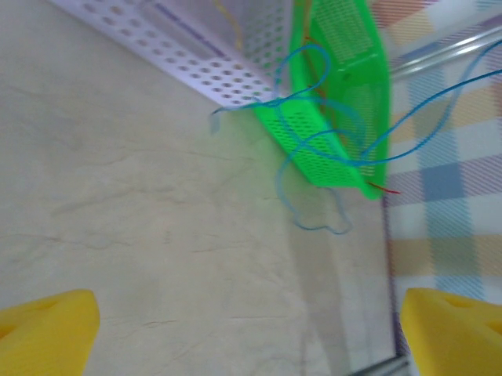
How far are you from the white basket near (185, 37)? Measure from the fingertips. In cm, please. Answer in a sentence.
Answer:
From the end effector fingertips to the white basket it is 22.4 centimetres.
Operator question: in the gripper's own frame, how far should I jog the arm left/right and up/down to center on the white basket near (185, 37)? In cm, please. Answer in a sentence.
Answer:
To center the white basket near (185, 37) on the tool axis, the gripper moves 4.9 centimetres left and 7.4 centimetres up.
